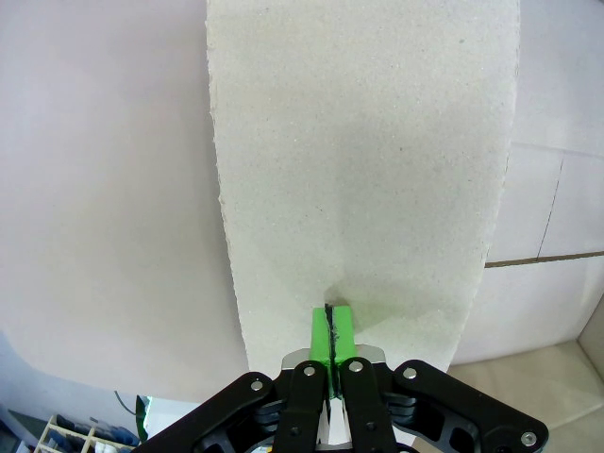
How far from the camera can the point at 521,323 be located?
0.888ft

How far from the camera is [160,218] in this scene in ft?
0.760

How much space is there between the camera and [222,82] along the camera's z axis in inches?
3.92

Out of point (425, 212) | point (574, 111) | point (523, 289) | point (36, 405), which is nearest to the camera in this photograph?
point (425, 212)

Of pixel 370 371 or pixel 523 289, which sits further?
pixel 523 289

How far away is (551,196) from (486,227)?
0.528 feet

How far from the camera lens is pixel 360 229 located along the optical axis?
4.78 inches

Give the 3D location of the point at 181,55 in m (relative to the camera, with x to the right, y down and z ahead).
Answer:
(-0.071, -0.106, 0.180)

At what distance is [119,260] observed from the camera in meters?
0.250

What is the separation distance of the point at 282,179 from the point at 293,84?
32 mm

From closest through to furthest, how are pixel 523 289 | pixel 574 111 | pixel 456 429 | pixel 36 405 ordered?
pixel 456 429
pixel 574 111
pixel 523 289
pixel 36 405

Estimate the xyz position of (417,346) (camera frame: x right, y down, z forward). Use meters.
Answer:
(0.056, 0.055, 0.148)

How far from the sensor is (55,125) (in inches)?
7.81

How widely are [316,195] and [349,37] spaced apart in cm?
5.4

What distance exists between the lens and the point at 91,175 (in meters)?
0.217

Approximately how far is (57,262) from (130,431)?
253.5cm

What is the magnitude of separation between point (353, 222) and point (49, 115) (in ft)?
0.761

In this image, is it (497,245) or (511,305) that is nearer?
(497,245)

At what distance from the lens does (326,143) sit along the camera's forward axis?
0.351 ft

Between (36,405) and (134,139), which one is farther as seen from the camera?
(36,405)

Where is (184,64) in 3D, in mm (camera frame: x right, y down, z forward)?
(-70, -100, 183)

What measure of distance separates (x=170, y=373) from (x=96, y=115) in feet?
0.834

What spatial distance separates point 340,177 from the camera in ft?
0.368
